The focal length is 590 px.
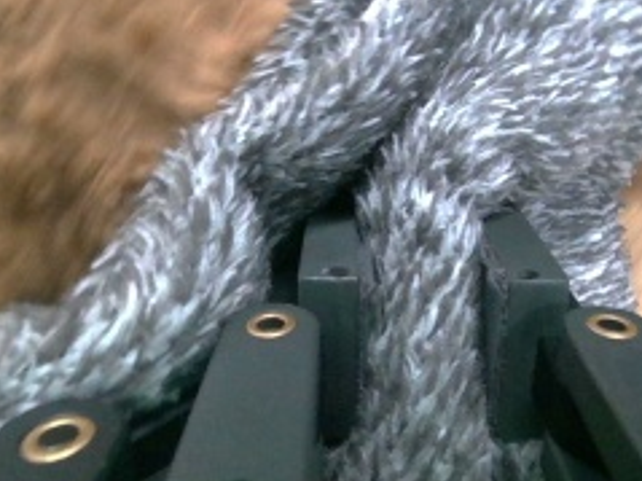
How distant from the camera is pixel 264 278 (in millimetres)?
90

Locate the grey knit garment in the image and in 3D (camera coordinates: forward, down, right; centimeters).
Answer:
(500, 87), at (9.1, -2.4, 2.9)

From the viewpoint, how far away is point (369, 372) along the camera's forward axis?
83mm

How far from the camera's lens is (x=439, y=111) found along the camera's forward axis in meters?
0.092

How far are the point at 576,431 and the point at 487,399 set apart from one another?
0.015 meters

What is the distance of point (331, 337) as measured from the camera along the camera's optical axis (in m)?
0.079

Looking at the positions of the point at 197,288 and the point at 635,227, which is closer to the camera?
the point at 197,288

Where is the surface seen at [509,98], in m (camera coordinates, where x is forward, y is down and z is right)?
(0.091, -0.023, 0.030)

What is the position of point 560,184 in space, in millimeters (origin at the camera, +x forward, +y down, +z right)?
(97, -10, 41)

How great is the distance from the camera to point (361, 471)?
78 millimetres

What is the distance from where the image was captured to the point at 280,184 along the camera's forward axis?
0.300 ft

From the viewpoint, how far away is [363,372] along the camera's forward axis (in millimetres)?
83

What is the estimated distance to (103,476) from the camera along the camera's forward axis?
5.5 centimetres

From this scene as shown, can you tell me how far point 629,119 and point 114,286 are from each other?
0.085 m

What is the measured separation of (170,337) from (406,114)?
50mm

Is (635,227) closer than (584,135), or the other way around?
(584,135)

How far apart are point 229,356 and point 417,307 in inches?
1.10

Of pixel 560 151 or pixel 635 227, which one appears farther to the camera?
pixel 635 227
